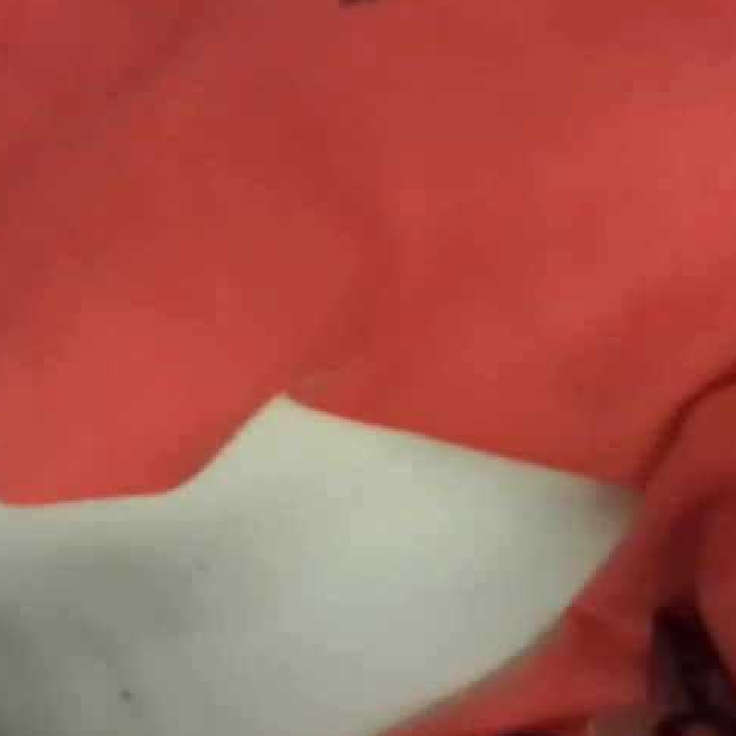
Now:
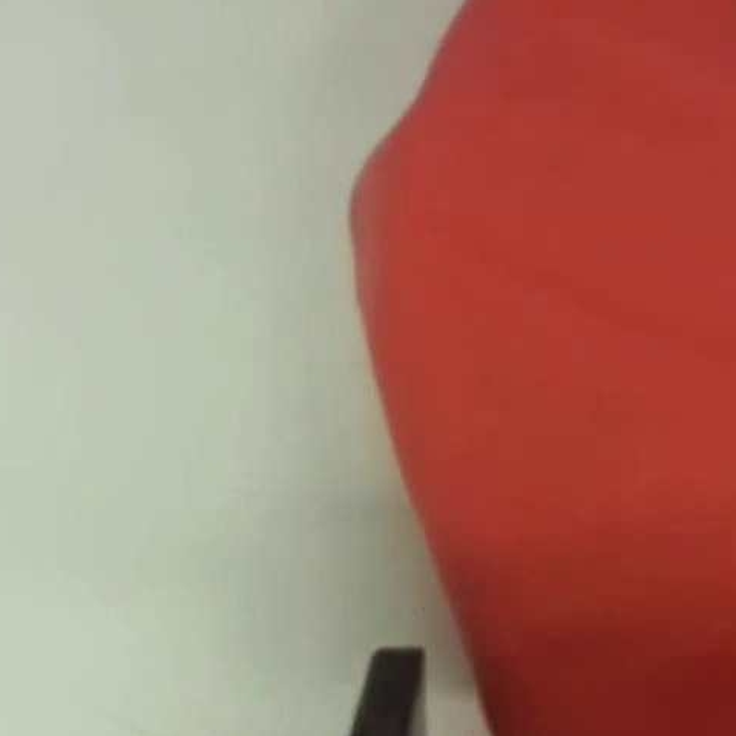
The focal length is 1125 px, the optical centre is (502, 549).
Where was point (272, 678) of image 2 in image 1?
out of view
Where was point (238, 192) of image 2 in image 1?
out of view
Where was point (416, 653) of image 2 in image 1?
on the gripper
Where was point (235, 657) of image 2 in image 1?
out of view
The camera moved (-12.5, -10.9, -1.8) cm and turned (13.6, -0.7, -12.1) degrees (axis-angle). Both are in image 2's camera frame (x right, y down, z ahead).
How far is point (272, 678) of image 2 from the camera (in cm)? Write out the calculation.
Match in image 1: out of view, so can't triangulate
Depth by eye ≈ 18.7 cm
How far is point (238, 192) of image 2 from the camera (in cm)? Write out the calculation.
Match in image 1: out of view, so can't triangulate
Depth by eye ≈ 17.9 cm
